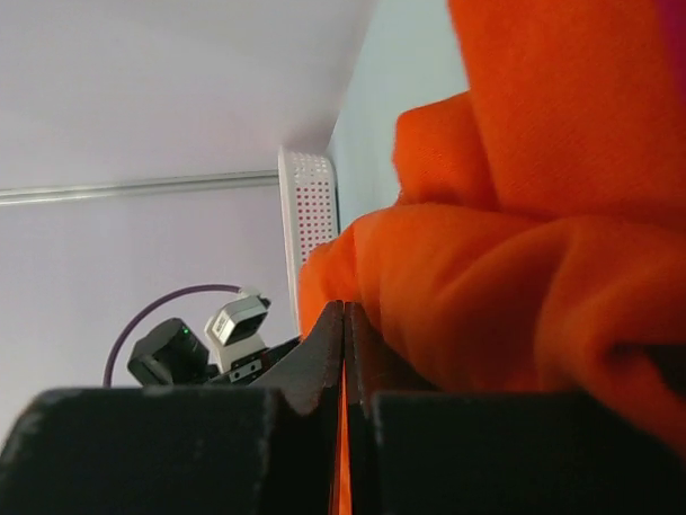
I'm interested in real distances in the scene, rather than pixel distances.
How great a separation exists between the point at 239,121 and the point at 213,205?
1.226 feet

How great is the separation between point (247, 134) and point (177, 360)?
458mm

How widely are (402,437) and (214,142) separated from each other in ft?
2.742

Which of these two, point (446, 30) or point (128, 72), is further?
point (128, 72)

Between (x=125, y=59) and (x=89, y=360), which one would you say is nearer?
(x=125, y=59)

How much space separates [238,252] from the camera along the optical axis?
1.046m

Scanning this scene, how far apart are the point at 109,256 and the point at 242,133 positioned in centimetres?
47.5

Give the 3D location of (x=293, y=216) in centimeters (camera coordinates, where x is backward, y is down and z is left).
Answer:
(-72.5, -6.7, 8.1)

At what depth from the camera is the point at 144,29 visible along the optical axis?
1.454ft

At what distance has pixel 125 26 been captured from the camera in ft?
1.423

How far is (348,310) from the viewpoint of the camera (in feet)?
0.437

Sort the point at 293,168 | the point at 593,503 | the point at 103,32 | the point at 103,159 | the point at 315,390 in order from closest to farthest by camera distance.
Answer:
the point at 593,503 → the point at 315,390 → the point at 103,32 → the point at 293,168 → the point at 103,159

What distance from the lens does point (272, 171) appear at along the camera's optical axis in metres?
1.033

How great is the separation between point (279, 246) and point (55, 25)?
0.682 m

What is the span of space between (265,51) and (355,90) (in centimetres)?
11.4

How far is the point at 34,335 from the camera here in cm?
96.5

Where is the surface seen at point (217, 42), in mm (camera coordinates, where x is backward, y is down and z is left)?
(-480, -235, 137)

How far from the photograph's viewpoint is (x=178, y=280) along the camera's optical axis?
102.1cm

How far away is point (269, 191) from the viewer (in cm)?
106.8

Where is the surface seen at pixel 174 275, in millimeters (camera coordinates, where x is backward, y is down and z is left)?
(-1020, 42, 390)

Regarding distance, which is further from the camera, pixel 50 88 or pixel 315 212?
pixel 315 212

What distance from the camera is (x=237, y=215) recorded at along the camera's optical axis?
105.2 centimetres

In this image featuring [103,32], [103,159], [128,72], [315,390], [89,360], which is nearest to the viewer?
[315,390]
